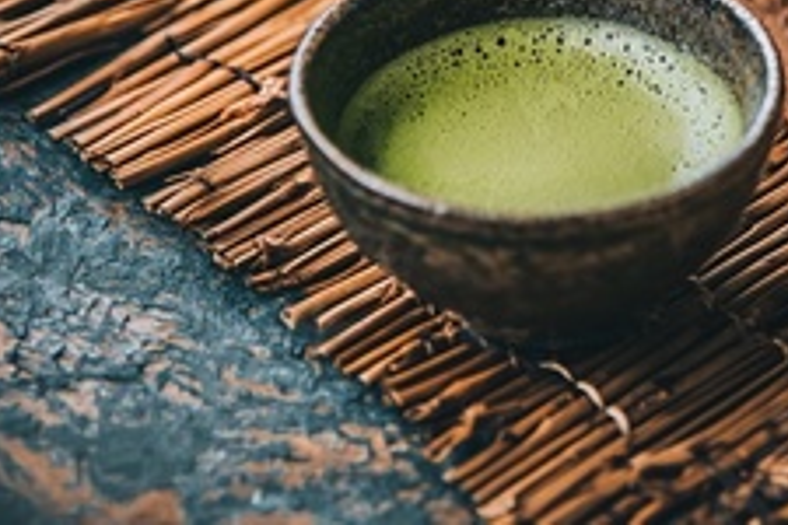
true distance the spot at (x=330, y=257) to the ceramic tea bowl located at (x=537, y=246) (cm)	9.1
the spot at (x=330, y=257) z distance from camera (cm)	68.5
camera range to the ceramic tea bowl located at (x=537, y=246) (cm)	61.0
camera-to-spot at (x=695, y=215) distance (cm)	62.1
distance between the spot at (x=695, y=215) and the spot at (x=534, y=54) (cm)	7.3
